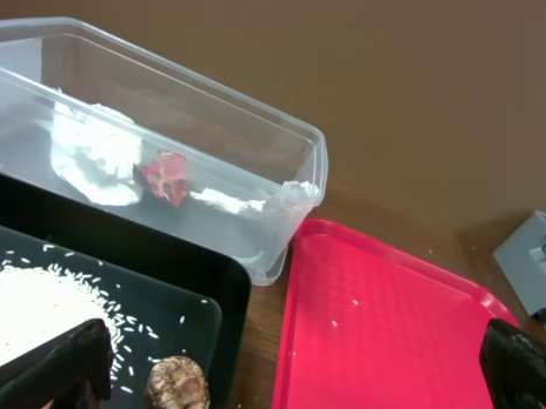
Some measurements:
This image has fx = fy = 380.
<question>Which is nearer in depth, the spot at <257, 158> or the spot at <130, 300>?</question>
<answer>spot at <130, 300></answer>
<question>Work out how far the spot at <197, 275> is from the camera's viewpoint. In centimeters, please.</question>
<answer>31.3</answer>
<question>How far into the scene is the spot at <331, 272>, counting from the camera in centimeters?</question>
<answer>41.0</answer>
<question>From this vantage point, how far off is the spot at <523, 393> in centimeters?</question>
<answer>7.7</answer>
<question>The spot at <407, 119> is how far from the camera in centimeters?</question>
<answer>57.1</answer>
